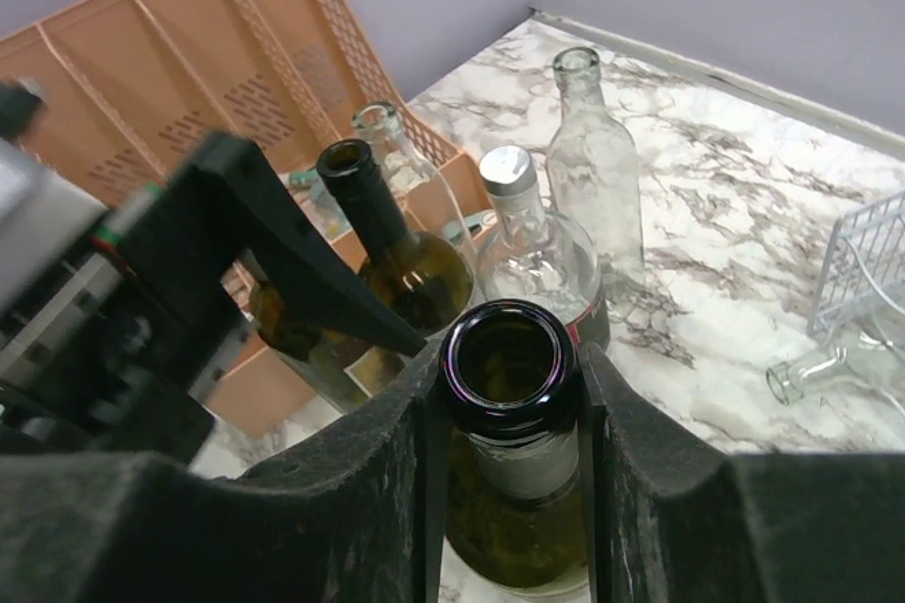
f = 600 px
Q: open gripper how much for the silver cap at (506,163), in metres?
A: Approx. 0.031 metres
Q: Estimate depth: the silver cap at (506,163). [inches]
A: Approx. 14.1 inches
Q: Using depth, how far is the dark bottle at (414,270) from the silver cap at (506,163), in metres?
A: Approx. 0.084 metres
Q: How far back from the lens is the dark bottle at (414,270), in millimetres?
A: Approx. 348 millimetres
